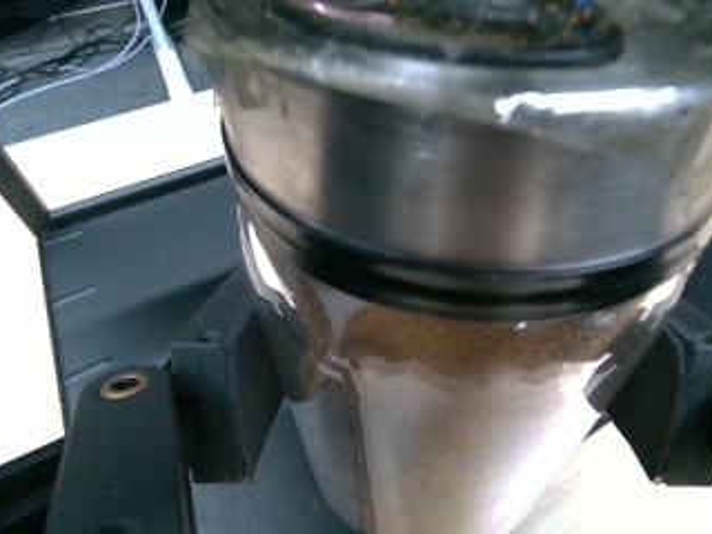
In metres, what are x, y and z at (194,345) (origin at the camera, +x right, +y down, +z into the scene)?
(-0.024, 0.012, 0.075)

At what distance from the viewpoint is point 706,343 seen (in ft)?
0.225

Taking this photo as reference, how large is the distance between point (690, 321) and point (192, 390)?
0.080 metres

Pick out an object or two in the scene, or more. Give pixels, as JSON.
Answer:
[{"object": "jar", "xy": [446, 201]}]

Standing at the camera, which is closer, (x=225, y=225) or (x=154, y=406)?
(x=154, y=406)

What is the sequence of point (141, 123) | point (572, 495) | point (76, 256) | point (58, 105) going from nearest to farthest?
point (572, 495) < point (76, 256) < point (141, 123) < point (58, 105)

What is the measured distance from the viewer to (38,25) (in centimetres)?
202.8

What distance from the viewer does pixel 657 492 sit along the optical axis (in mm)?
150

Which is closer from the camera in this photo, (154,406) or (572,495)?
(154,406)

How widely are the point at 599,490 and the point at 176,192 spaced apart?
0.726ft

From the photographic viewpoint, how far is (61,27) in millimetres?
2041

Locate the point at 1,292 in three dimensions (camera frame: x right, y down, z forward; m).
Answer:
(-0.157, 0.011, 0.225)

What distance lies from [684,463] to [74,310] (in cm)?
20.7

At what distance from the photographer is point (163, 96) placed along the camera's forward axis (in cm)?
184.6

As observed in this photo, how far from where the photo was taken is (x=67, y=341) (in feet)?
0.619

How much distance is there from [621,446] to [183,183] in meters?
0.223

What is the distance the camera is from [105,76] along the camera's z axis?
1973mm

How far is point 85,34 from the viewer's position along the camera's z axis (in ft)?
6.667
